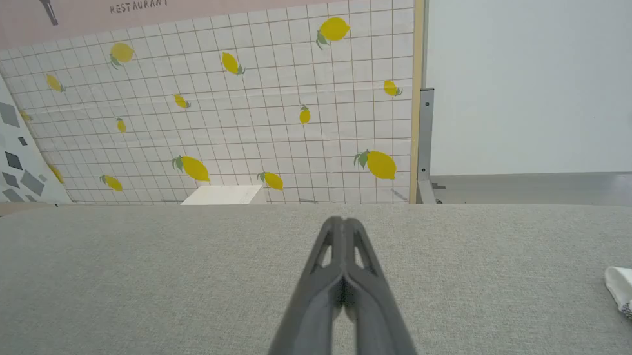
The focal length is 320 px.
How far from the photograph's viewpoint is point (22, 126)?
1104mm

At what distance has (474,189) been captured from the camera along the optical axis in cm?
105.3

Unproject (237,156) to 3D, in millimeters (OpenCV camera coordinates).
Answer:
(-238, -62, 987)

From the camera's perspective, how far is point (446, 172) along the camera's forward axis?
104.8 centimetres

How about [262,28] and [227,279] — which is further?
[262,28]

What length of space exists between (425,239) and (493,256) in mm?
66

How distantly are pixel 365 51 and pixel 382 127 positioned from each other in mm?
192

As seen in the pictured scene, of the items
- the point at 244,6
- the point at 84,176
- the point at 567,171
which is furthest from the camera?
the point at 84,176

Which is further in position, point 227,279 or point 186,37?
point 186,37

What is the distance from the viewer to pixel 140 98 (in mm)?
965

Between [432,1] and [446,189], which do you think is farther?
[446,189]

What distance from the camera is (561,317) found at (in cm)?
22.2

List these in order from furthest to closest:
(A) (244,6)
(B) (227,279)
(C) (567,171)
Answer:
1. (C) (567,171)
2. (A) (244,6)
3. (B) (227,279)

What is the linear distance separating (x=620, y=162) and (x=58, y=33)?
5.593ft

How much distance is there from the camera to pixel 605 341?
19.8cm

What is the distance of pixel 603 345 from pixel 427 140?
845mm

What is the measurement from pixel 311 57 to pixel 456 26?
0.413 m

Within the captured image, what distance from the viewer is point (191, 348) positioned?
0.773 ft

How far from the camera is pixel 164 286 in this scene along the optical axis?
1.005 ft

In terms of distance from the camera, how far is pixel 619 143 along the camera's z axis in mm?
891

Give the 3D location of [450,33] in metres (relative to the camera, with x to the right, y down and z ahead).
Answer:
(0.372, -0.398, 0.874)

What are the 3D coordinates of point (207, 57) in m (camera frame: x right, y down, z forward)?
(-0.284, -0.317, 0.870)

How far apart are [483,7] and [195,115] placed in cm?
84.6
